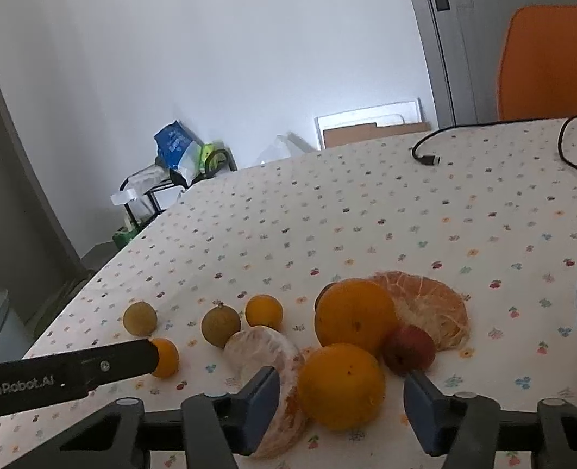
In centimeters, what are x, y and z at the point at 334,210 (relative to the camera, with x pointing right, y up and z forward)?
(4.3, 2.3, 37.9)

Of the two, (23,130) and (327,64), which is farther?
(23,130)

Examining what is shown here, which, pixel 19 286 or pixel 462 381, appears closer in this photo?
pixel 462 381

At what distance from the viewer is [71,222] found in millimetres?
2582

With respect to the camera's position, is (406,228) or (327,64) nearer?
(406,228)

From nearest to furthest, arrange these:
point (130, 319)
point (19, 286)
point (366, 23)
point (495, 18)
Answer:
point (130, 319) < point (495, 18) < point (366, 23) < point (19, 286)

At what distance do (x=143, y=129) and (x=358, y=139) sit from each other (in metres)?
1.204

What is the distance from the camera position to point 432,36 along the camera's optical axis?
4.736 feet

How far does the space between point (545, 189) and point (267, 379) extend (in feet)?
0.979

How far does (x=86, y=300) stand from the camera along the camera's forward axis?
406mm

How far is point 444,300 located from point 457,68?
5.193 ft

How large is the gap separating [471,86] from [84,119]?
2.122m

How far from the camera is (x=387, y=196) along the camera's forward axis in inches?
14.50

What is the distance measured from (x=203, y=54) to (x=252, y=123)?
435mm

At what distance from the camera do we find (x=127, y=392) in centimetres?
25.1

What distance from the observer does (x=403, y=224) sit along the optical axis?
1.042ft

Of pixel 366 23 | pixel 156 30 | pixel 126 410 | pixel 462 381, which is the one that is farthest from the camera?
pixel 156 30

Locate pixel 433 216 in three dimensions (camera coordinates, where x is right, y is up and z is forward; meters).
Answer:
(0.116, 0.016, 0.312)

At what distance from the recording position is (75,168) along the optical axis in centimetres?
242.5

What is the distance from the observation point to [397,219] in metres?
0.327

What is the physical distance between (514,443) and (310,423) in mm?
126

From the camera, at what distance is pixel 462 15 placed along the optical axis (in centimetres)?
135.4

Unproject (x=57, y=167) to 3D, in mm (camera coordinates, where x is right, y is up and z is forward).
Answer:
(-1590, 495, 2440)
